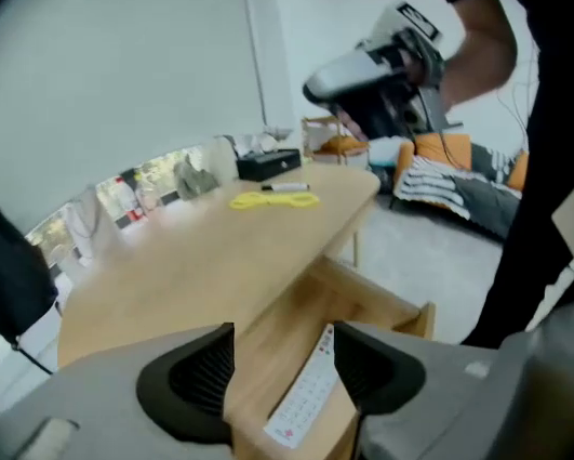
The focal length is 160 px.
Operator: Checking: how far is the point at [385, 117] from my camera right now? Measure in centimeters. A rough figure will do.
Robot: 16 cm
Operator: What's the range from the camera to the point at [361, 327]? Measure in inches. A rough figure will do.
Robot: 3 in
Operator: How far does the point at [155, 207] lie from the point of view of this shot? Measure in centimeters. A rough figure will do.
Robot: 54 cm
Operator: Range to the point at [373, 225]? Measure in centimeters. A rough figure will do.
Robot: 112 cm
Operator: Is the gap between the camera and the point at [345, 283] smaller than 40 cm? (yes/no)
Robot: Yes
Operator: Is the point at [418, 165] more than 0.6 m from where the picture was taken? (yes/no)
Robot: Yes
